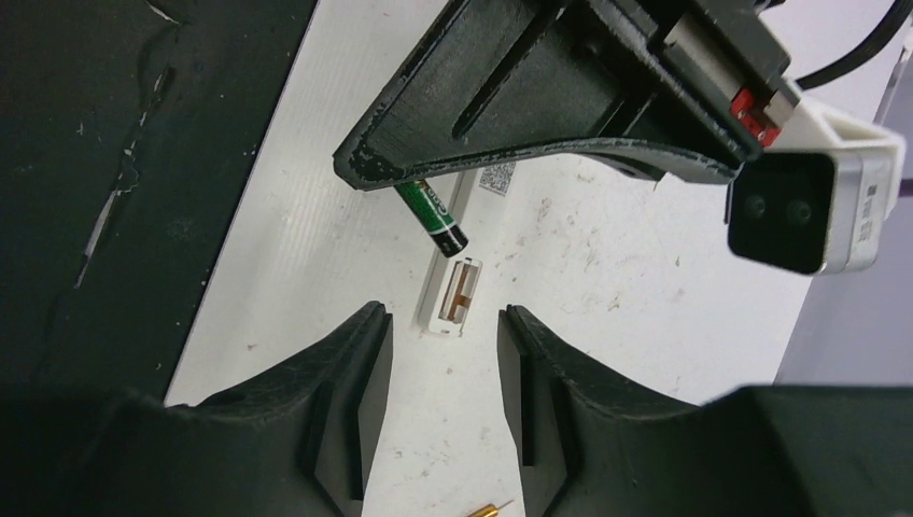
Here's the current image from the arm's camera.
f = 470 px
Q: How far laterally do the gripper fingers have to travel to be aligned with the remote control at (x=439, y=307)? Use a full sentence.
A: For the fingers to line up with the remote control at (x=439, y=307), the hand should shift 0.007 m to the left.
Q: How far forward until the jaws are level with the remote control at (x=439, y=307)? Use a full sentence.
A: The gripper's remaining advance to be level with the remote control at (x=439, y=307) is 0.124 m.
